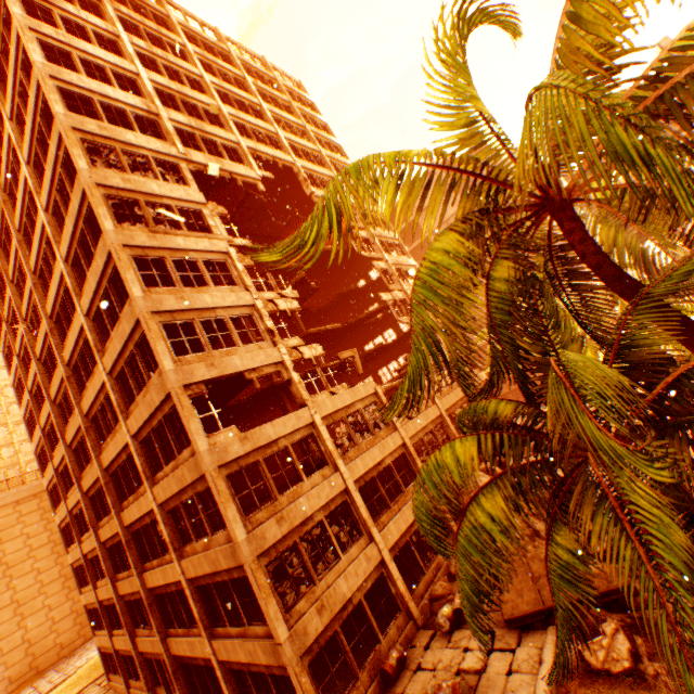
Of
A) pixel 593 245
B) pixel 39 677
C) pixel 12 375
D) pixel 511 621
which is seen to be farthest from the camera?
pixel 39 677

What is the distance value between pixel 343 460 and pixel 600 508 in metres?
13.3

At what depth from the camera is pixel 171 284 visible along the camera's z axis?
17.2 meters

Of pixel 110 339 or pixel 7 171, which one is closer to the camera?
pixel 110 339

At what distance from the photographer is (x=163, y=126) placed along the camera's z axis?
18312 mm

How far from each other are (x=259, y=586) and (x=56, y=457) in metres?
21.2

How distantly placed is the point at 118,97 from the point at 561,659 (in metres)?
24.3

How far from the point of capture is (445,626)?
12.1m

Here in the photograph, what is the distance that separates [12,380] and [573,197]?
128 ft

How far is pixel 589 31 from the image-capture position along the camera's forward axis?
3.01 metres

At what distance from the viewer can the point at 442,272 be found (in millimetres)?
4379

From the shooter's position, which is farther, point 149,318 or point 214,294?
point 214,294

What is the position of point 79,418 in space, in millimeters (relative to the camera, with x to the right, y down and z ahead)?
(-13950, 3707, 18109)

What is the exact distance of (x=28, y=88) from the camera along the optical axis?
16.0m

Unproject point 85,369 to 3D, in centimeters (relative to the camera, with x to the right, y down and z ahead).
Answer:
(-1325, 113, 1756)

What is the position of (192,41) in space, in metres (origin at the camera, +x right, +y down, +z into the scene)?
(-11.36, -22.45, 25.52)

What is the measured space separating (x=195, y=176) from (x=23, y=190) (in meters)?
8.88

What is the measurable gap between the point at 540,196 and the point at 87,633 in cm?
5677

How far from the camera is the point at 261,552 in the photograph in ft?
36.1

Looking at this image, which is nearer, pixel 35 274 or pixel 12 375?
pixel 35 274

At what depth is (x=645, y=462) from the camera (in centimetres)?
133

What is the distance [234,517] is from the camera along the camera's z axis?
1088 centimetres

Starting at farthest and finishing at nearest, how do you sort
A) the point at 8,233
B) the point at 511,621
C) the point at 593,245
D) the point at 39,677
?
the point at 39,677
the point at 8,233
the point at 511,621
the point at 593,245
